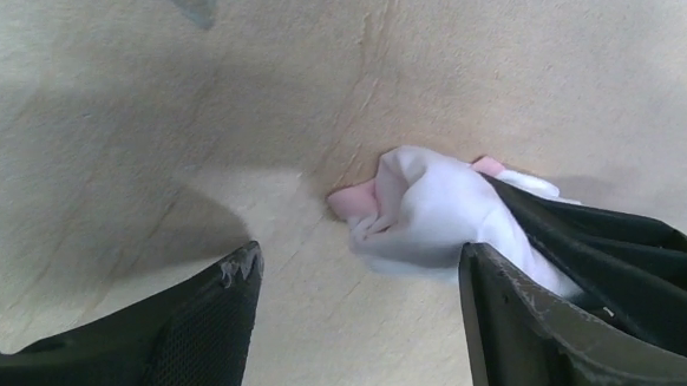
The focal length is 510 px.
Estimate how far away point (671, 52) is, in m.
0.219
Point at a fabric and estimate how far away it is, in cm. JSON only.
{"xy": [426, 207], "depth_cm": 14.2}
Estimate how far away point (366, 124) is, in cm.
15.4
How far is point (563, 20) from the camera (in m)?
0.176
